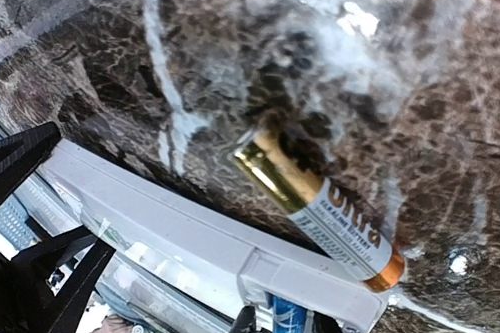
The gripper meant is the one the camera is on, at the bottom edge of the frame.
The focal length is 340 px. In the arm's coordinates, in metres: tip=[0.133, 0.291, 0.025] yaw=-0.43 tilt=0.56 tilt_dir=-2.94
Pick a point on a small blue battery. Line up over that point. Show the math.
Small blue battery: pixel (289, 315)
Spot straight below the gripper: (284, 319)
Offset right in the image ≈ 0.002 m
Offset up in the image ≈ 0.008 m
Image right, in the arm's axes = (cos(yaw), sin(yaw)) = (cos(-0.43), sin(-0.43)) = (0.909, -0.417)
Image up, in the arm's axes = (-sin(yaw), cos(yaw)) = (0.417, 0.909)
Move = offset right × image right + offset up × image up = 0.002 × (0.909, -0.417) + 0.008 × (0.417, 0.909) = (0.005, 0.006) m
Target = tip + move = (0.133, 0.291) + (0.005, 0.006) = (0.138, 0.297) m
Length of the move = √(0.005² + 0.006²) = 0.008 m
Lined up before the move (within 0.02 m)? 0.008 < 0.02, so yes
